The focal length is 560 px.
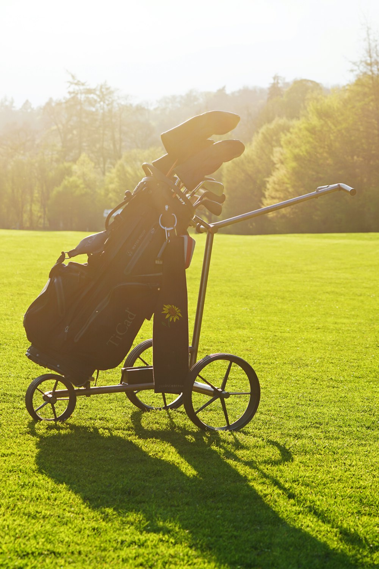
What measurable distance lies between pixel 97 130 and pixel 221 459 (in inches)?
2307

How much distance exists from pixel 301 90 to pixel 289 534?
2496 inches

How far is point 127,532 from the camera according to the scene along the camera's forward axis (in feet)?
7.93

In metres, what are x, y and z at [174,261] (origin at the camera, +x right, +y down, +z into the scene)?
(-0.10, -0.14, 3.49)

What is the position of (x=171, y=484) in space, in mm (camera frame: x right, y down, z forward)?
(-93, 1033, 2883)

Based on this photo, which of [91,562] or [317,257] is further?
[317,257]

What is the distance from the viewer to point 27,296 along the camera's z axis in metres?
8.91

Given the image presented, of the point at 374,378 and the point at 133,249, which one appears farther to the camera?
the point at 374,378

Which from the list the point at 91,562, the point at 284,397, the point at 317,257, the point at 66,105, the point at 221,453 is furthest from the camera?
the point at 66,105

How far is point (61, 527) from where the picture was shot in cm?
242

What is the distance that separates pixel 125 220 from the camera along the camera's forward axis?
11.8 feet

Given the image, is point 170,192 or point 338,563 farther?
point 170,192

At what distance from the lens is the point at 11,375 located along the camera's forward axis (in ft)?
15.5

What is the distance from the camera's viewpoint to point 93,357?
11.9ft

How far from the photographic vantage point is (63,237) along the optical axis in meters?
21.7

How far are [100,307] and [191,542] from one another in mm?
1632

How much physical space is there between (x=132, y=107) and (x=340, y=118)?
2464cm

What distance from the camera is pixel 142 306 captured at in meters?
3.57

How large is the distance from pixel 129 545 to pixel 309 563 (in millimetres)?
740

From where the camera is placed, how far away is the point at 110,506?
2639 millimetres

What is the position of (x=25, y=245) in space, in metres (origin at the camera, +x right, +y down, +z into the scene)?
(-5.11, -1.21, 17.41)

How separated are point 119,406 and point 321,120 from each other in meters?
42.1

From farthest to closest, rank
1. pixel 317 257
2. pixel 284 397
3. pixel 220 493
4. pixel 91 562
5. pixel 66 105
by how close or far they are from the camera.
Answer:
pixel 66 105, pixel 317 257, pixel 284 397, pixel 220 493, pixel 91 562
